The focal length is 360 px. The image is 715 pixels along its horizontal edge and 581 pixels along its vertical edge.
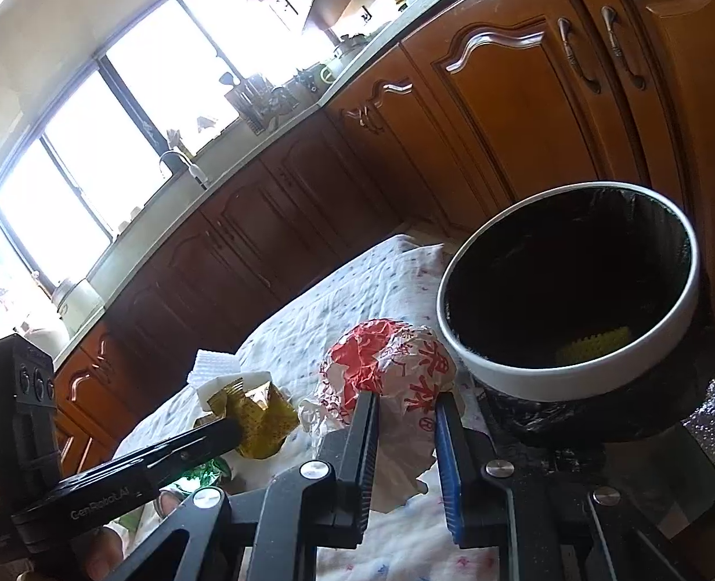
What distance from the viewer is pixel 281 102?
170.3cm

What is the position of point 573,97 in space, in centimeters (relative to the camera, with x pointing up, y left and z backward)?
(28.2, -29.4, -38.4)

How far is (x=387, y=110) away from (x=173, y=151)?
1.45m

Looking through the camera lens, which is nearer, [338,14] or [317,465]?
[317,465]

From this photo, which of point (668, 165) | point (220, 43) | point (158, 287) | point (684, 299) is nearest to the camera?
point (684, 299)

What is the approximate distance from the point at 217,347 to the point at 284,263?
0.54 metres

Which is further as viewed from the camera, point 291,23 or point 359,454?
point 291,23

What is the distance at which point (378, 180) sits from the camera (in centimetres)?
158.5

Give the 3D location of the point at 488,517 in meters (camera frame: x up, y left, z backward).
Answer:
(-0.048, -0.026, -0.061)

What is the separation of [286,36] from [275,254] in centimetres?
144.4

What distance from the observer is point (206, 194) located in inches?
57.23

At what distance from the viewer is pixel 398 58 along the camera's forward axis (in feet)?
2.25

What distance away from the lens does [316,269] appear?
1687 millimetres

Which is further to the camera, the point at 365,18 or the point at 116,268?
the point at 116,268

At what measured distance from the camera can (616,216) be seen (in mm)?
240

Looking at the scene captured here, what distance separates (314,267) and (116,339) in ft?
3.42

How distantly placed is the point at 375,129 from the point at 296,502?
1234 mm

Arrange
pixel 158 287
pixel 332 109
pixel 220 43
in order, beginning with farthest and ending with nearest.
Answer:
pixel 220 43
pixel 158 287
pixel 332 109

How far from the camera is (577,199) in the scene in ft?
0.86

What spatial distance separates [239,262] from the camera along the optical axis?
5.197 ft

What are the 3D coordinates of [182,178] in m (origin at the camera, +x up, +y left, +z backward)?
(0.669, 1.058, -1.884)

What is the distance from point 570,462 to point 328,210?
154.4 centimetres

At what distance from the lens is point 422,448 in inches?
4.78
